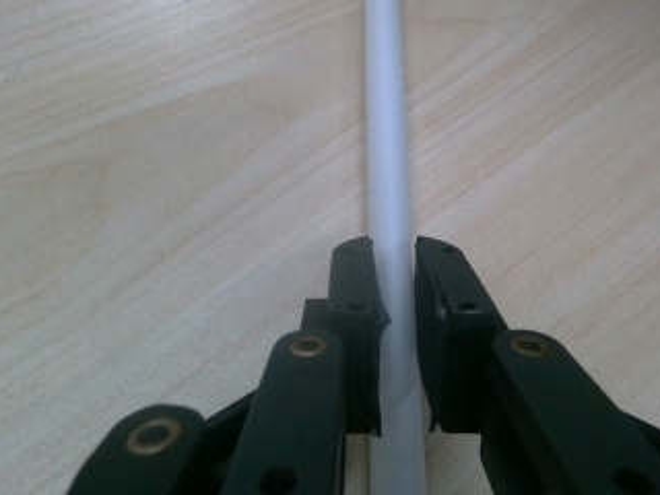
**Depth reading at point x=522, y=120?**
14.4 cm.

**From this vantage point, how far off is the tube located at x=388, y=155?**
12.5 cm.

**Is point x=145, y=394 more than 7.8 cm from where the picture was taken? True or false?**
True.

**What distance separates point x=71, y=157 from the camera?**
12.3 cm.

